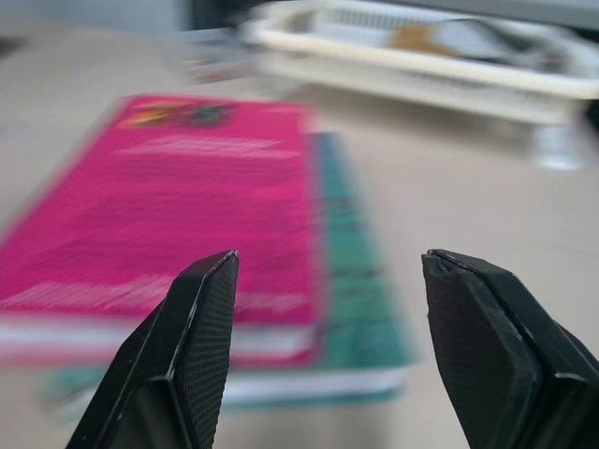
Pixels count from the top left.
Distance of pixel [459, 325] from the lens (mm)?
76 mm
Which object lies further away from the lens, pixel [270, 188] or pixel [548, 382]?
Pixel [270, 188]
Which is at a greater distance from the camera, pixel [192, 405] or pixel [111, 284]?
Pixel [111, 284]
Based on this photo, what's the distance between pixel [462, 316] and pixel [111, 284] (mm)?
130 mm
Estimate how far pixel [192, 405] lies from pixel [548, 382] in the physical scene. In mm, please.
58 mm
In three-dimensional space, how far apart are pixel [459, 325] and pixel [270, 188] (mm)?
141 mm
Estimate the distance between the camera and pixel [550, 321]. In mm, please.
63 mm
What's the camera's distance to pixel [462, 316] (mm)?
75 mm
